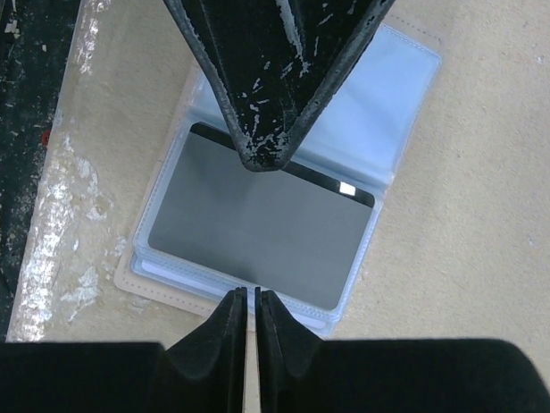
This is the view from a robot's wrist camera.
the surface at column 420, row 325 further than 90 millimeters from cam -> Yes
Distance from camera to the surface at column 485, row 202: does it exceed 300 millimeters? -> No
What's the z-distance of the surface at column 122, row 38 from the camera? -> The depth is 161 millimeters.
